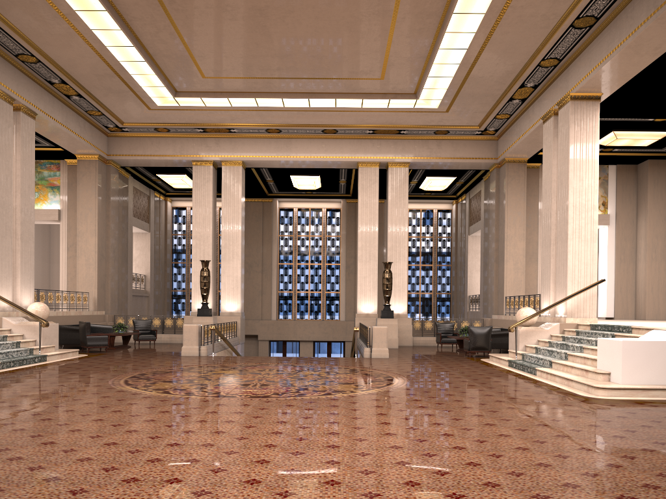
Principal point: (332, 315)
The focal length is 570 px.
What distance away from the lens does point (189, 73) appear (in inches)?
595

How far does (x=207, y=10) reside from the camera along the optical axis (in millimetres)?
11912

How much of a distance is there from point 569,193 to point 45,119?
13846mm

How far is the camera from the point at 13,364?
1154 cm

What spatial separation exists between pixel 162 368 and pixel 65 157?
38.4ft

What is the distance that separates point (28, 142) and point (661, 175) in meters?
19.4

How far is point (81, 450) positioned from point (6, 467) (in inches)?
25.2

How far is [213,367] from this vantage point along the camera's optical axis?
39.4ft

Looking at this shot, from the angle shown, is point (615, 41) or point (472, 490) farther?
point (615, 41)

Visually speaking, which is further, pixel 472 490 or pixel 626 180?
pixel 626 180

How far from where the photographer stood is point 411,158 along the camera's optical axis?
19720 millimetres

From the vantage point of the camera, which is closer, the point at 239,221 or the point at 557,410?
the point at 557,410

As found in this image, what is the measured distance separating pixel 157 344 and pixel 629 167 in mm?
17236

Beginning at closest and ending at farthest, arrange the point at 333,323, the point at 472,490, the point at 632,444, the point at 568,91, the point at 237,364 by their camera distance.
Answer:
the point at 472,490 → the point at 632,444 → the point at 237,364 → the point at 568,91 → the point at 333,323

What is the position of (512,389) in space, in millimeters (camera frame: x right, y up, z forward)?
(2842, -1175, 9054)

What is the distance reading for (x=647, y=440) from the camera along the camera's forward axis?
5.54 m

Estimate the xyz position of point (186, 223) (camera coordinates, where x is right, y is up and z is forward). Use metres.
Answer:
(-6.99, 4.39, 27.30)

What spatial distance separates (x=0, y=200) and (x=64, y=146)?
5335mm

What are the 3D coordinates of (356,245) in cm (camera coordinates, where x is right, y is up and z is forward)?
(107, 325, 2662)

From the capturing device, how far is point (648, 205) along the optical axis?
19.2 metres

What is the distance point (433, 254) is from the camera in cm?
2725

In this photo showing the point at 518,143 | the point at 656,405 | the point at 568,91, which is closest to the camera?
the point at 656,405

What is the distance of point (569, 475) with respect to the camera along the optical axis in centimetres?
434
